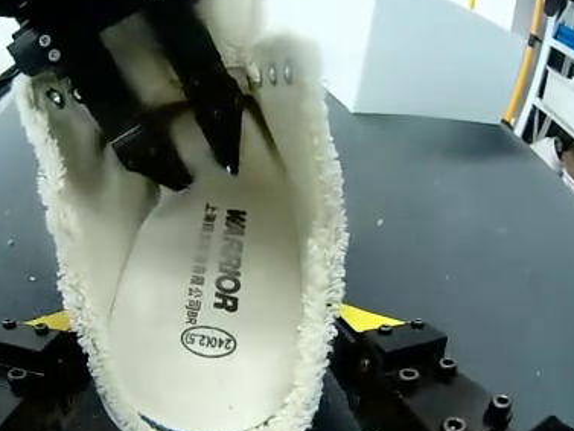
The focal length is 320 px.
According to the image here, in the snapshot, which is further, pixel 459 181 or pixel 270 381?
pixel 459 181

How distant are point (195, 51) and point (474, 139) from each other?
340mm

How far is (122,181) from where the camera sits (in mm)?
119

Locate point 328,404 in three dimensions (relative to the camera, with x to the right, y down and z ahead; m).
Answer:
(0.020, 0.074, 0.110)

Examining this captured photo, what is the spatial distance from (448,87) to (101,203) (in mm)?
370

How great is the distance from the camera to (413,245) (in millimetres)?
184

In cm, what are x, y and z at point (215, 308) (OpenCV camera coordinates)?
(-2.3, 3.2, 10.5)

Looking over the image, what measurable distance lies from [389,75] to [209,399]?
0.31 metres

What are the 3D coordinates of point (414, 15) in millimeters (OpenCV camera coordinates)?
(135, -184, 250)

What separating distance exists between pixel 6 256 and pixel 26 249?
13 mm

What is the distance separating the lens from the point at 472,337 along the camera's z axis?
141 millimetres

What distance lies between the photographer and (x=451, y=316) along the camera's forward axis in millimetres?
150

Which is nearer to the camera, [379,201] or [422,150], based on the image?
[379,201]

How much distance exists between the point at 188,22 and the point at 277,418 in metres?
0.14

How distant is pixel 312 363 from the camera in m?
0.08

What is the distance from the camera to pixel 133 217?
0.12m

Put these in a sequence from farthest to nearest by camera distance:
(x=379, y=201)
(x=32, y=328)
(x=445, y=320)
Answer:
(x=379, y=201), (x=445, y=320), (x=32, y=328)

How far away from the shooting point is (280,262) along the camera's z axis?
0.12 metres

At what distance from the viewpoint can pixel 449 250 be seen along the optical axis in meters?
0.19

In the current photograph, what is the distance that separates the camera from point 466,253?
7.34 inches

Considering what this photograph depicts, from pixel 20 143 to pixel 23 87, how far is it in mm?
162

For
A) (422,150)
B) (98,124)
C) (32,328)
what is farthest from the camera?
(422,150)

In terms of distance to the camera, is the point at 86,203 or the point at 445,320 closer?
the point at 86,203
